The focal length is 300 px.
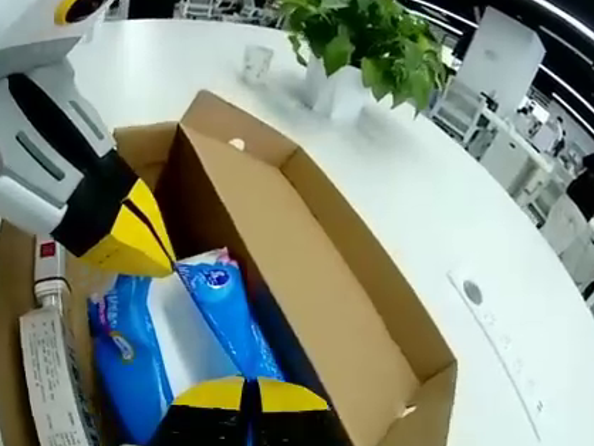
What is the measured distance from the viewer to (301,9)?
1.544 feet

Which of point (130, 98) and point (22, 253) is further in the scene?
point (130, 98)

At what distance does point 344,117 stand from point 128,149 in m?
0.488

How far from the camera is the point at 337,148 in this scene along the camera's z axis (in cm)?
51.4

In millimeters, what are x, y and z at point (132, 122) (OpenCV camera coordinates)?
(-241, -156, 388)

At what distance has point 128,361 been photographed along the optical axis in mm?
107

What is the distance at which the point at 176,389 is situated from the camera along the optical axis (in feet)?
0.347

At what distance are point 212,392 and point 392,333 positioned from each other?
212 millimetres

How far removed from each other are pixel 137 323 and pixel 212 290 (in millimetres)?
39

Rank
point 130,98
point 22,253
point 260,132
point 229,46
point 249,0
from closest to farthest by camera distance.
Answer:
point 22,253
point 260,132
point 130,98
point 229,46
point 249,0

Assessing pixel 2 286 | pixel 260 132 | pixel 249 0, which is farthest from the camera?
pixel 249 0

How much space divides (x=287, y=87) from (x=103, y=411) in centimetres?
72.0

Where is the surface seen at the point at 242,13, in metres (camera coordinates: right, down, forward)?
(-0.766, -3.572, 4.148)

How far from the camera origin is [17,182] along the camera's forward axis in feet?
0.215

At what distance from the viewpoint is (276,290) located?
16.4 cm

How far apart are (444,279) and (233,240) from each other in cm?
30.3

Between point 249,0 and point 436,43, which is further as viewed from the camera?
point 249,0

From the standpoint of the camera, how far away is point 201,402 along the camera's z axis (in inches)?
3.06

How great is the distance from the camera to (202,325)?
12.8 centimetres

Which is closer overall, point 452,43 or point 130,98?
point 130,98

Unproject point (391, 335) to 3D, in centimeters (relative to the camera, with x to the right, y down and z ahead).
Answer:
(9.0, 10.2, 25.6)

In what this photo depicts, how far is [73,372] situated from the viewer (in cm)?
11.8

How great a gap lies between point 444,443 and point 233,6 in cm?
565.5
